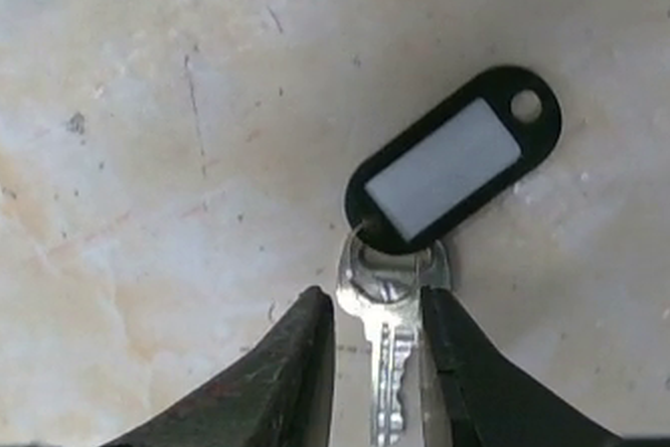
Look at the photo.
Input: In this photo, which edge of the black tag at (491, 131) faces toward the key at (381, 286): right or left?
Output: left
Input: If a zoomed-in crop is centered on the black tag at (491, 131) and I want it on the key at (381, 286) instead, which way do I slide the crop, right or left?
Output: left
